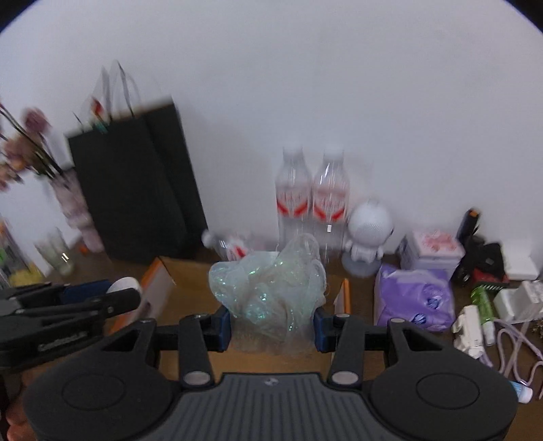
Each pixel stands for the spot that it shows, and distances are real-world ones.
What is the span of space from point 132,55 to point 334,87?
0.386 metres

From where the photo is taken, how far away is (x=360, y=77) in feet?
1.007

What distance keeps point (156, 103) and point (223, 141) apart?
148 millimetres

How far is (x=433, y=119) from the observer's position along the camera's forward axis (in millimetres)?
313

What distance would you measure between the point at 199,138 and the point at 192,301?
0.306 metres

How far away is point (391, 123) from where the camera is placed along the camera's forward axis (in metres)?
0.342

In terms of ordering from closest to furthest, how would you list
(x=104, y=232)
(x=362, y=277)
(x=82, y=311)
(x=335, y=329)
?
(x=335, y=329), (x=82, y=311), (x=362, y=277), (x=104, y=232)

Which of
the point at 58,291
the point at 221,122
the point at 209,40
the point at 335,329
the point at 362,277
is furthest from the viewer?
the point at 362,277

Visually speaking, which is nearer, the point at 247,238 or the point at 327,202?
the point at 327,202

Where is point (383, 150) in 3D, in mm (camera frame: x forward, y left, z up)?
(376, -188, 158)

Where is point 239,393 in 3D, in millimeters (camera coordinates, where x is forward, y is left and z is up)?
(51, 8, -35)

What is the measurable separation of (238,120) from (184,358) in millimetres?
418

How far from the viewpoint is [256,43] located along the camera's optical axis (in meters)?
0.302

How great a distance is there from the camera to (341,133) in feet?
1.236

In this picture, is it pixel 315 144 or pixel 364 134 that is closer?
pixel 364 134

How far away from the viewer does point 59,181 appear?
1.393ft

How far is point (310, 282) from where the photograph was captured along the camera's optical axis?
0.406ft

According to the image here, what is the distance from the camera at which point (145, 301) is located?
1.284 feet

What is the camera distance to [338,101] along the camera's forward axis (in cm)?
34.2

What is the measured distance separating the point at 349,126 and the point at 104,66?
51.6cm

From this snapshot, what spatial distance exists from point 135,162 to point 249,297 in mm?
361

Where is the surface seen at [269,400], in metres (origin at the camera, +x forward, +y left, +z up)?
(0.049, 0.001, -0.035)
